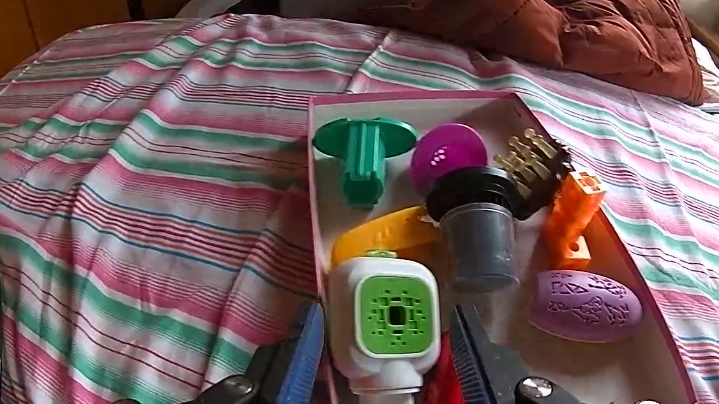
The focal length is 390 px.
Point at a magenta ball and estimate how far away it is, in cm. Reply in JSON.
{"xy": [448, 155], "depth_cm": 25.5}
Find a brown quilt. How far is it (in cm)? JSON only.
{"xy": [592, 23], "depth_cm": 45.2}
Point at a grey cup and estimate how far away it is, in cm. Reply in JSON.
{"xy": [480, 253], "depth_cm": 19.7}
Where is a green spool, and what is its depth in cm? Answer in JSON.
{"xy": [365, 151], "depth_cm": 25.4}
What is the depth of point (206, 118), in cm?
34.0
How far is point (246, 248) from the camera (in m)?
0.24
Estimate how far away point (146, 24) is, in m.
0.53
